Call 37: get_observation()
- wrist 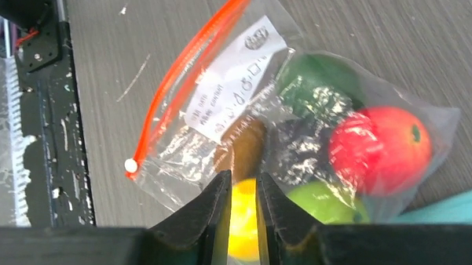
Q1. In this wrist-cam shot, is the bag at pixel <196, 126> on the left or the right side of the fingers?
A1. I'd say left.

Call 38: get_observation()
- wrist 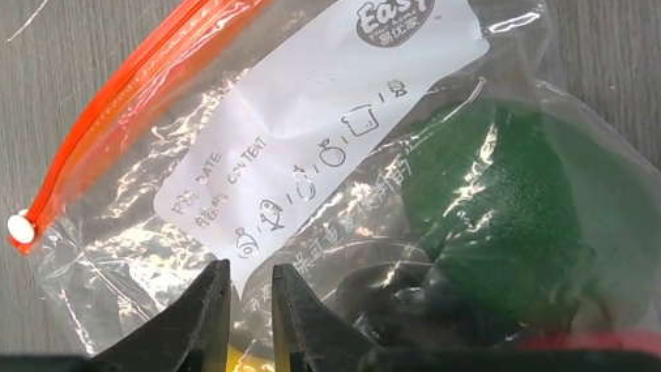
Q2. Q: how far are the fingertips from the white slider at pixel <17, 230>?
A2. 6.5 inches from the fingertips.

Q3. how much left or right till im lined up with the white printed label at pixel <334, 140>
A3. It comes to 1.1 inches right.

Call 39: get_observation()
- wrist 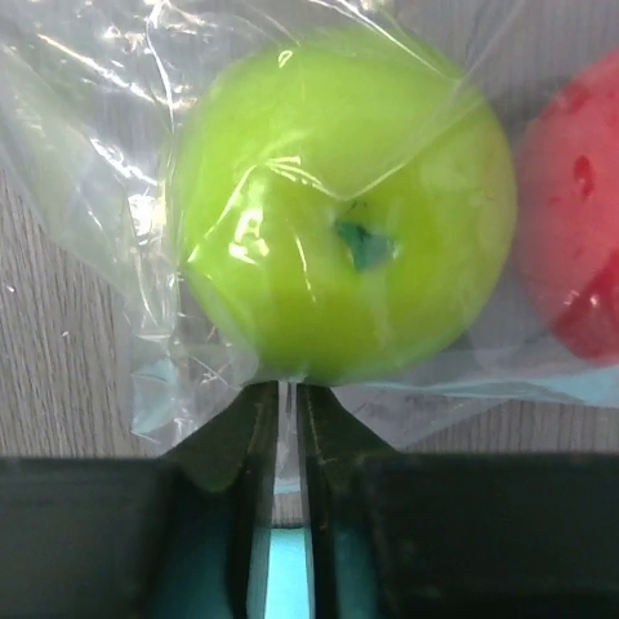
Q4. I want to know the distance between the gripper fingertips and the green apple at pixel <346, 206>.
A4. Around 2.6 inches to the green apple at pixel <346, 206>.

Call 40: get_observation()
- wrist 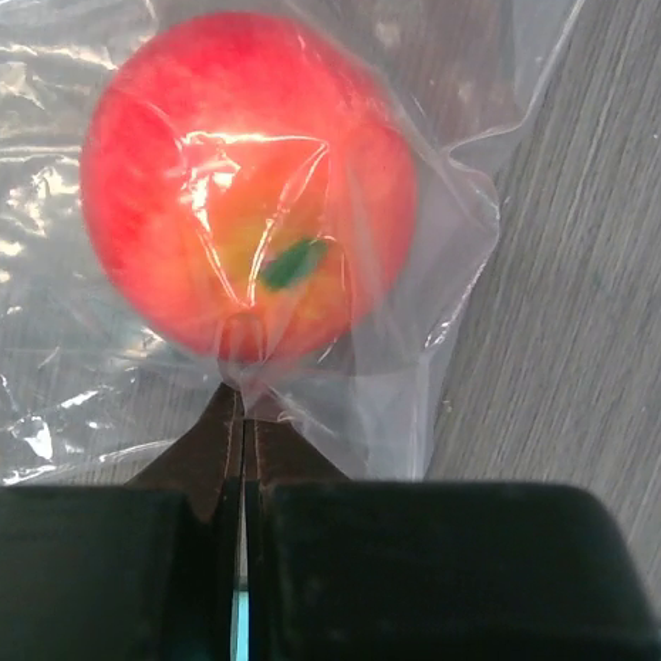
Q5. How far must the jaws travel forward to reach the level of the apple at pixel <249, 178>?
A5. 0.5 inches from the fingertips.

